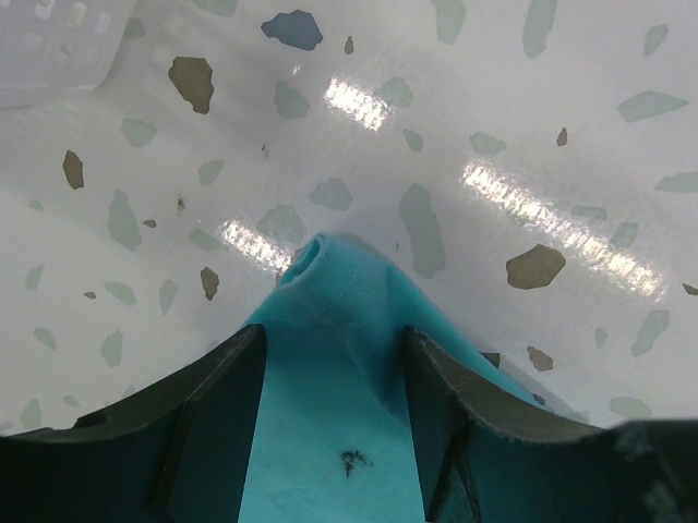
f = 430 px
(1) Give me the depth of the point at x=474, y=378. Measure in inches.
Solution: 3.8 in
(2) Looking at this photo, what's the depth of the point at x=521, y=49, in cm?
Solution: 12.7 cm
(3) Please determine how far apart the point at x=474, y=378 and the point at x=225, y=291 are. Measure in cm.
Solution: 10.0 cm
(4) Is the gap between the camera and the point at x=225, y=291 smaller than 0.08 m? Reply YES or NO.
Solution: NO
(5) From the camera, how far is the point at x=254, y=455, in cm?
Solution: 16.5 cm
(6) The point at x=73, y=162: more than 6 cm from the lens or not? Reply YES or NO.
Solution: YES
